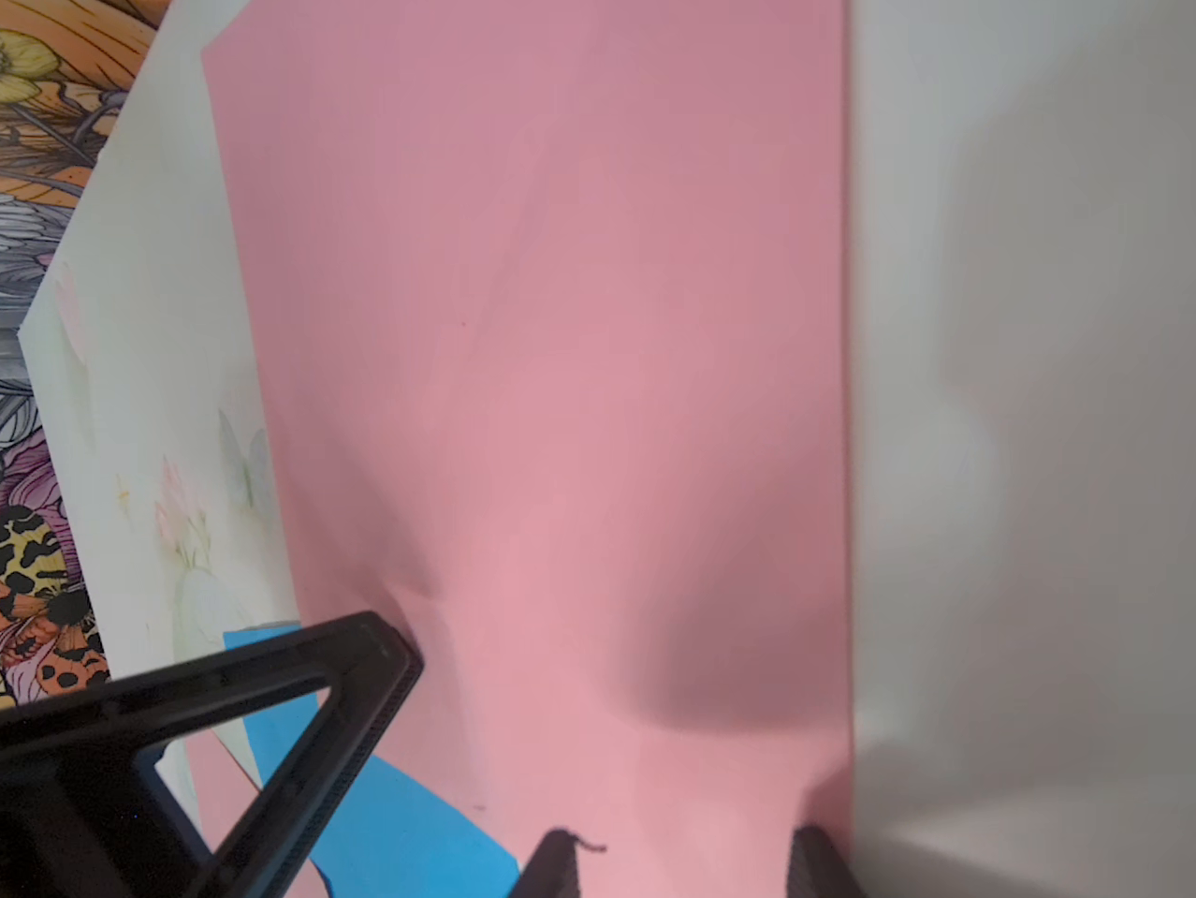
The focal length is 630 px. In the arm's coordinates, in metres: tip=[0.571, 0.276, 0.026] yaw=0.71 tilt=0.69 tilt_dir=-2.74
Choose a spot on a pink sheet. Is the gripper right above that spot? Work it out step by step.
Pink sheet: pixel (527, 105)
Spot straight below the gripper: (736, 798)
Offset right in the image ~ -0.043 m
Offset up in the image ~ 0.103 m
Image right, in the arm's axes = (cos(yaw), sin(yaw)) = (cos(0.71), sin(0.71)) = (0.758, 0.652)
Image up, in the arm's axes = (-sin(yaw), cos(yaw)) = (-0.652, 0.758)
Move = offset right * image right + offset up * image up = -0.043 * (0.758, 0.652) + 0.103 * (-0.652, 0.758) = (-0.100, 0.050) m
Goal = tip + move = (0.571, 0.276) + (-0.100, 0.050) = (0.471, 0.326) m
Distance to move = sqrt((-0.100)**2 + 0.050**2) = 0.112 m
Lined up (within 0.02 m)? 0.112 >= 0.02, so no
